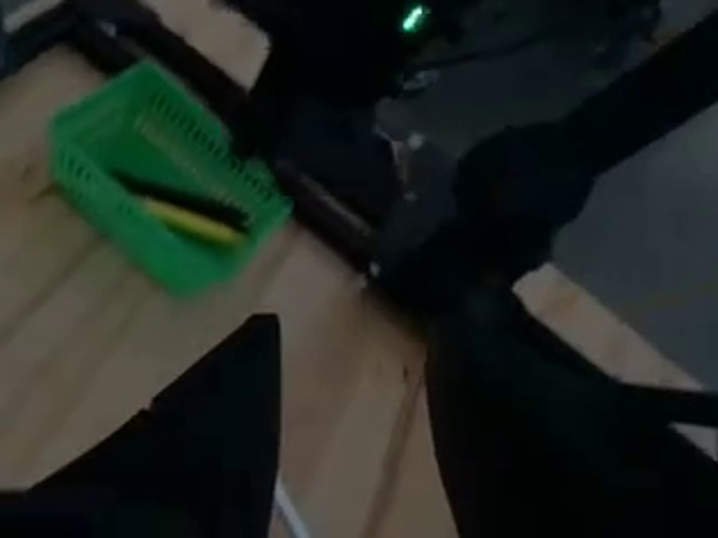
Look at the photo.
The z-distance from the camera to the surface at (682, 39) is 49.0 cm.
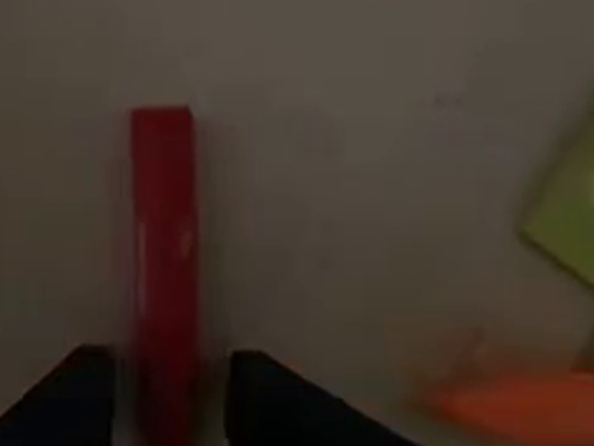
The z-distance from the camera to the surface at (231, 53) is 10.4 cm.
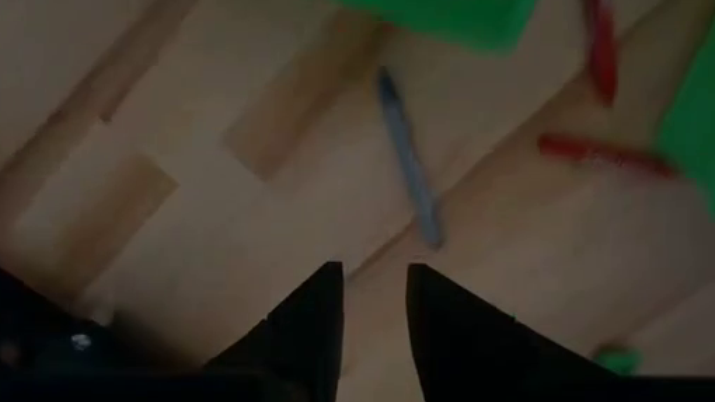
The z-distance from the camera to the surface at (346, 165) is 21.5 cm.
